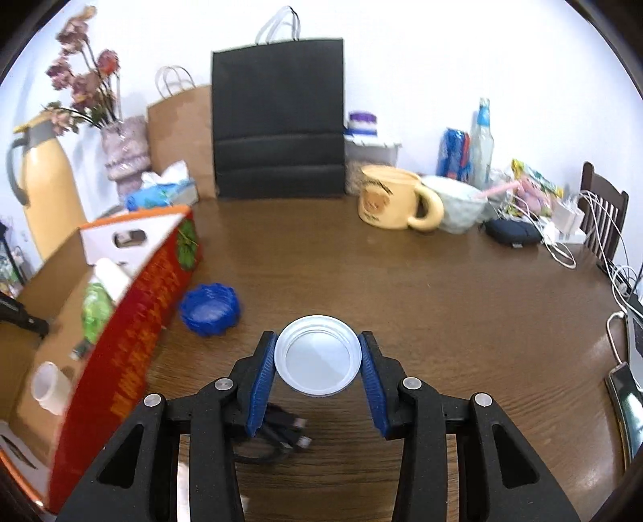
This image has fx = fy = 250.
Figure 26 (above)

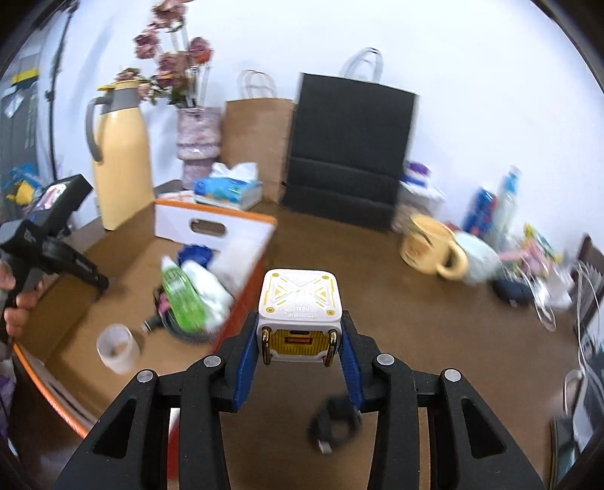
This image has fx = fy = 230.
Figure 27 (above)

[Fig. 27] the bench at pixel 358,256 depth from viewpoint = 404 millimetres
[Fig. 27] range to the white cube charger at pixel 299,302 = 108 millimetres
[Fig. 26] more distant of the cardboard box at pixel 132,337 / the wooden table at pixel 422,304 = the wooden table
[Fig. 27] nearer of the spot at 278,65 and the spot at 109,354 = the spot at 109,354
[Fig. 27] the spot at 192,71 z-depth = 388 millimetres
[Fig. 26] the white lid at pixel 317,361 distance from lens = 102 millimetres
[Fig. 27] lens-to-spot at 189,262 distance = 252 millimetres
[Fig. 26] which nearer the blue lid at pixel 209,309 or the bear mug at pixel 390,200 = the blue lid
